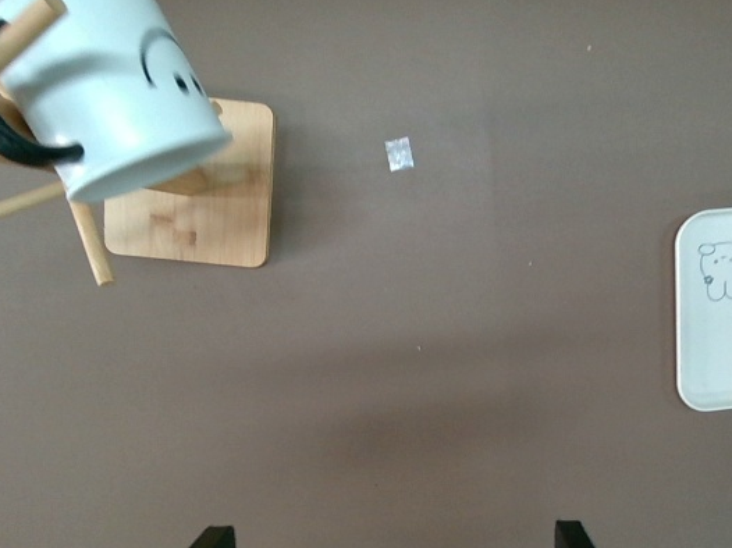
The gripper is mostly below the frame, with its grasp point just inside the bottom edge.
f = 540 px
how far forward along the approach axis is the small pale scrap @ x=397, y=155 relative to the finger tips
Roughly is fine. 0.40 m
If the gripper were to line up with the small pale scrap @ x=397, y=155, would it shift left or right? left
